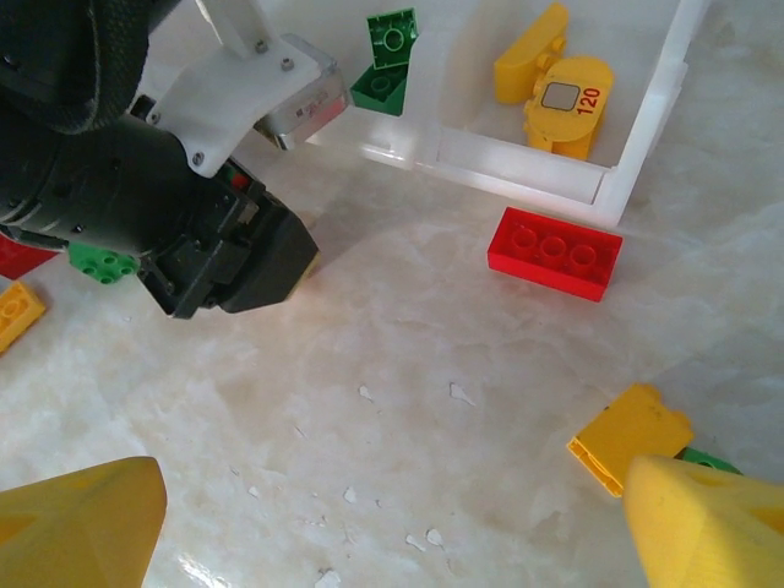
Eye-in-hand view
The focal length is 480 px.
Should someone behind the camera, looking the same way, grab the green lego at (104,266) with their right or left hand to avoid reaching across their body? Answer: Left.
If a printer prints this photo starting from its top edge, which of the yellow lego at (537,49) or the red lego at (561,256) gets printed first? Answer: The yellow lego.
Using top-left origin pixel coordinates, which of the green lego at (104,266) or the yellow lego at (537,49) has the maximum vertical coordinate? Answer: The green lego.
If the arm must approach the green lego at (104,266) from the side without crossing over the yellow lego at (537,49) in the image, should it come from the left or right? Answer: Left.
